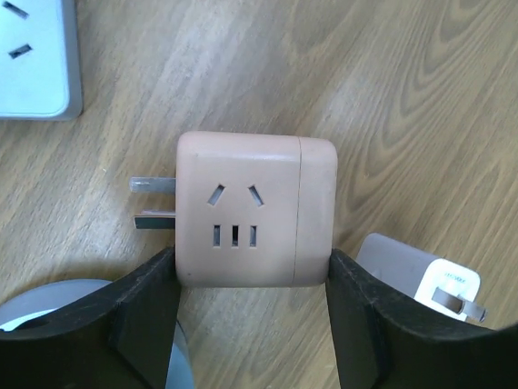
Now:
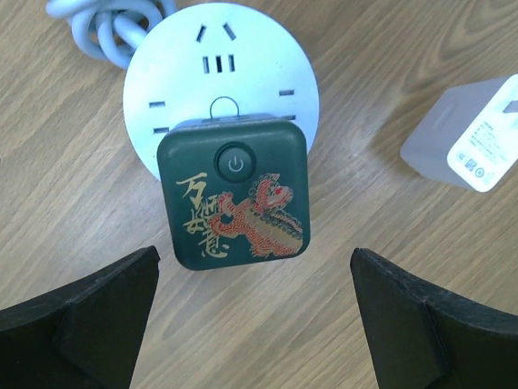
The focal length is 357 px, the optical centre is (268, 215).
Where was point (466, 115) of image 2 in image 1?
hidden
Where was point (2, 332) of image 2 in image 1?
on the gripper
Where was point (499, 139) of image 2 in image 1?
hidden
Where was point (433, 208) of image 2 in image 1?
hidden
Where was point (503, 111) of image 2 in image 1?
[432, 297]
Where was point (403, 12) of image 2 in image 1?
hidden
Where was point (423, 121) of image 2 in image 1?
hidden
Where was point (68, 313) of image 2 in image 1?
on the gripper
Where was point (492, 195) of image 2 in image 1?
hidden
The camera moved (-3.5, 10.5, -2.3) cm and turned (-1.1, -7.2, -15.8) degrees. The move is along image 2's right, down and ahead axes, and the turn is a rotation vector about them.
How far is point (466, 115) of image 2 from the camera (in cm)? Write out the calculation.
In image 1: hidden, so can't triangulate
Depth ≈ 17.9 cm
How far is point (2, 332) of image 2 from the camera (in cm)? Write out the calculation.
In image 1: it moves with the camera, so can't triangulate
Depth ≈ 6.5 cm
